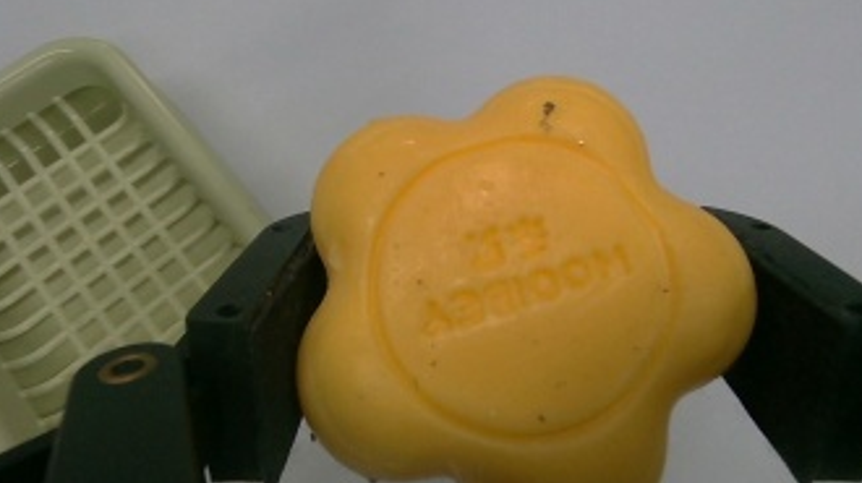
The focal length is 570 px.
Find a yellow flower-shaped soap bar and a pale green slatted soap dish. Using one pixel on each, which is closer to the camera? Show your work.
Yellow flower-shaped soap bar: pixel (539, 304), depth: about 6.4 cm
Pale green slatted soap dish: pixel (79, 218), depth: about 16.7 cm
Comparison: 6.4 < 16.7
Closer: yellow flower-shaped soap bar
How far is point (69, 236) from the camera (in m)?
0.165
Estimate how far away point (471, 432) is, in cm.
6.2
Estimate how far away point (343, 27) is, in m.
0.214
